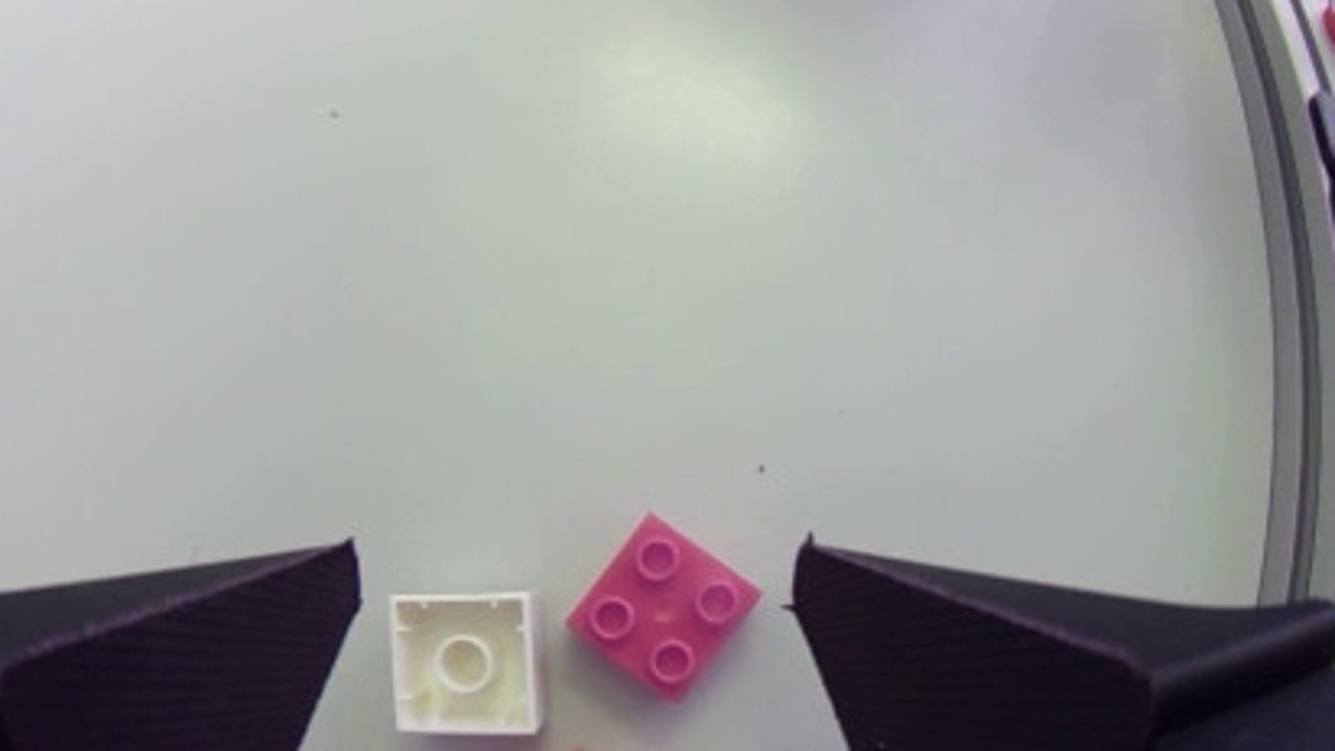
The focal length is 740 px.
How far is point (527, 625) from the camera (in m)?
0.152
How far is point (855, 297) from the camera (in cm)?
18.6
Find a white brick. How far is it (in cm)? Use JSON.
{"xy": [459, 664], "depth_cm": 15.7}
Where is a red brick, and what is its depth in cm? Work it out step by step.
Position in the image: (657, 599)
Endpoints: (619, 667), (707, 550)
Apparent size = sqrt((707 - 619)^2 + (667 - 550)^2) = 146 px
True size ≈ 3.1 cm
Depth = focal length * true size / apparent size = 740 * 3.1 / 146 = 15.7 cm
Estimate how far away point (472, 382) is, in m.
0.189
